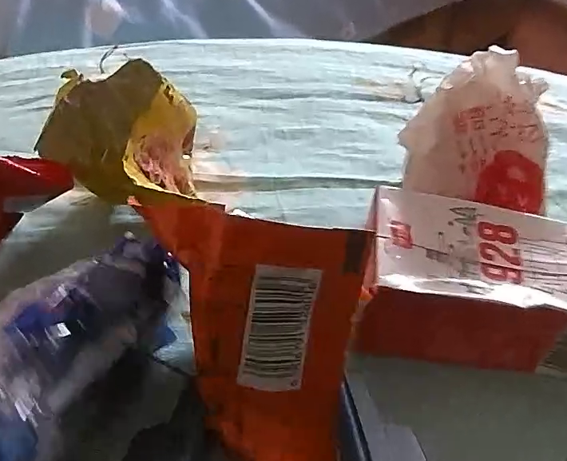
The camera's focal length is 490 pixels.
Operator: Give the depth of the crumpled blue wrapper at (29,359) relative to the camera.
Robot: 10.0 cm, roughly.
Operator: From where this photo was taken, how far away is the mint-green bedspread at (294,97)?
Robot: 25.7 cm.
Operator: From the camera's point of view, how much farther is the surface at (335,149) than the surface at (513,238)?
Robot: About 7.4 cm further away.
Operator: Tell me how far into the scene the orange snack bag at (274,328) sits, measured from the camera.
Robot: It's 10.1 cm away.
Operator: What depth would a depth sensor at the camera report for the surface at (92,364)?
Robot: Approximately 10.9 cm.
